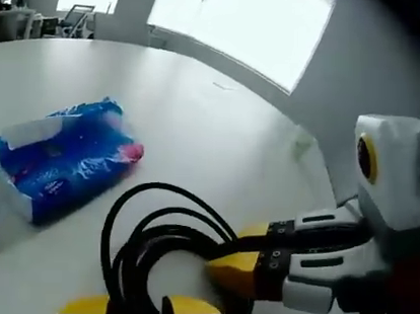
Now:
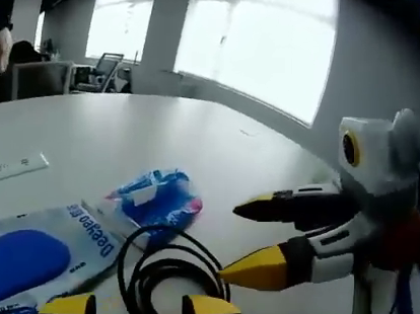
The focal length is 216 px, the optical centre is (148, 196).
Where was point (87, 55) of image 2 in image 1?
[58, 8]
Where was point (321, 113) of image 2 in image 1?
[303, 83]
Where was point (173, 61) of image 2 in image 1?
[148, 14]
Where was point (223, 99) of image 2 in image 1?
[197, 55]
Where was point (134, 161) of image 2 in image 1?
[60, 97]
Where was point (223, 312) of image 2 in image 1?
on the gripper
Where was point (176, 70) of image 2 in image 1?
[149, 23]
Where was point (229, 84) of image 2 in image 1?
[206, 42]
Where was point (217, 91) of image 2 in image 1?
[192, 47]
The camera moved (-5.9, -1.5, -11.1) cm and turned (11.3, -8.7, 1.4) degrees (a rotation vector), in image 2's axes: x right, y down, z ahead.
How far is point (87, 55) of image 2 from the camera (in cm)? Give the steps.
In image 1: (58, 8)
Lens distortion: too large to triangulate
Depth by eye ~ 386.3 cm
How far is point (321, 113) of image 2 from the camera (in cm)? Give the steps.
In image 1: (303, 83)
Lens distortion: too large to triangulate
Depth by eye ~ 140.2 cm
